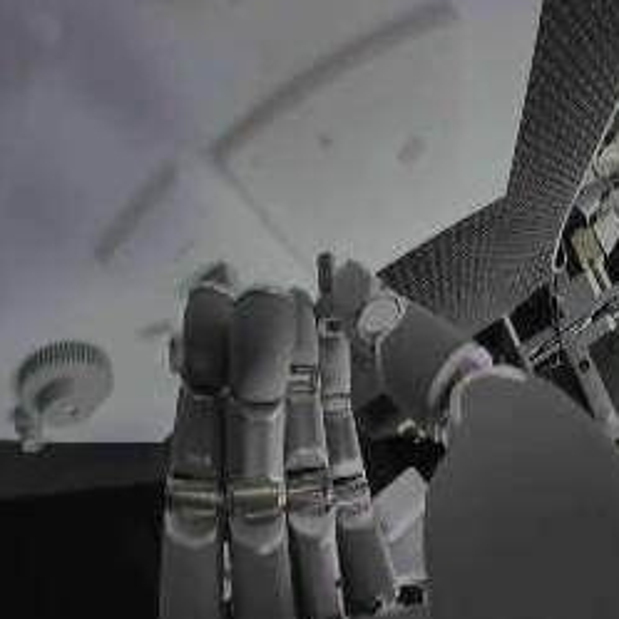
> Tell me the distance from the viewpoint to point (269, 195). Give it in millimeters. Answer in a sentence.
From where the picture was taken, point (269, 195) is about 168 mm away.
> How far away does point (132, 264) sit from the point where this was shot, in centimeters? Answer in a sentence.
Point (132, 264) sits 16.3 cm from the camera.
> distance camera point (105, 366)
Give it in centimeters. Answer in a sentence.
The depth of point (105, 366) is 19.6 cm.
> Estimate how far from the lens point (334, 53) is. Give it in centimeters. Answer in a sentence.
The distance between the lens and point (334, 53) is 12.4 cm.
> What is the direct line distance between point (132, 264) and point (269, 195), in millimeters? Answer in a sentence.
Point (269, 195) lies at a distance from point (132, 264) of about 73 mm.
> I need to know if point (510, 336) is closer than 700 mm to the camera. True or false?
false
